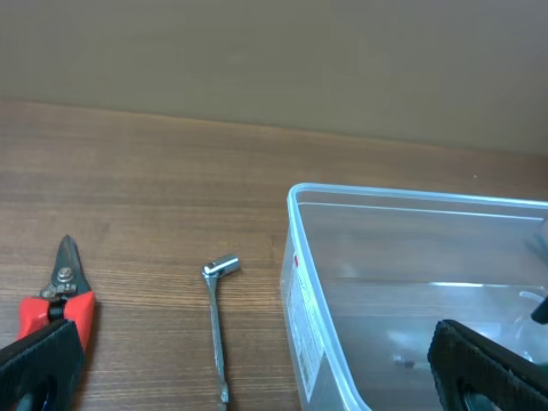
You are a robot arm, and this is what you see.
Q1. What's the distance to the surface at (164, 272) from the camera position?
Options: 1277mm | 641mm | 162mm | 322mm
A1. 322mm

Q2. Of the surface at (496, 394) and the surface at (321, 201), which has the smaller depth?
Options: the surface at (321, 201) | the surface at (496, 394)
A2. the surface at (496, 394)

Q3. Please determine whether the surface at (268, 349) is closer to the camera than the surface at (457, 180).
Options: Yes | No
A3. Yes

